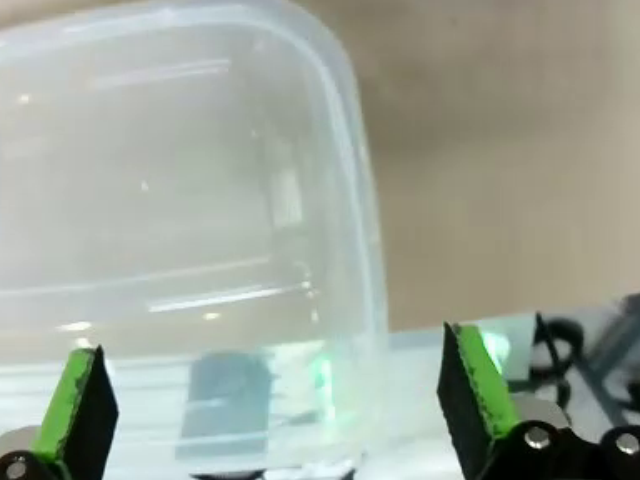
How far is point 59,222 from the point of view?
304 millimetres

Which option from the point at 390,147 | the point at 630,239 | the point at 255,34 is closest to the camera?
the point at 255,34

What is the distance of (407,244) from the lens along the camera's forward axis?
0.32 m

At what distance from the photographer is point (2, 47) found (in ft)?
0.82

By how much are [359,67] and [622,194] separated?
6.52 inches

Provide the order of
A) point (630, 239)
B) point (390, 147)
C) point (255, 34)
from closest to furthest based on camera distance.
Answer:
1. point (255, 34)
2. point (390, 147)
3. point (630, 239)

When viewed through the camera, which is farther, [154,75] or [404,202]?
[404,202]

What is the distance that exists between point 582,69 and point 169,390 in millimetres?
305

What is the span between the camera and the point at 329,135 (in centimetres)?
28.1

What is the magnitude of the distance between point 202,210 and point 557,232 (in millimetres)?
193

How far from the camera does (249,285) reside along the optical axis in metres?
0.33

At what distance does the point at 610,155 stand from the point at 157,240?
246mm

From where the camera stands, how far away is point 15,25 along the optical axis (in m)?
0.24

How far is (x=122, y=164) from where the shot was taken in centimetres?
28.7

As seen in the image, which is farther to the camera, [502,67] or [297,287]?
[297,287]

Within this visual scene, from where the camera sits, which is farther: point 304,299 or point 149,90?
point 304,299

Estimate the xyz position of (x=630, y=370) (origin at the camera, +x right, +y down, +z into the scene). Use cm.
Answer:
(85.9, 36.2, 148.8)

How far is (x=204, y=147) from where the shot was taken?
28.4 cm

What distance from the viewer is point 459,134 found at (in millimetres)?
286

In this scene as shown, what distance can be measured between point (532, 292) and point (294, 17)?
0.682ft

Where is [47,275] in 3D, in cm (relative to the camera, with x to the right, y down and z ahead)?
(-15.6, 2.2, 32.3)

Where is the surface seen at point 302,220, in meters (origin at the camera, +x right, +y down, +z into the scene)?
(-0.009, -0.010, 0.308)

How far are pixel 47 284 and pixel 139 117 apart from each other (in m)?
0.12
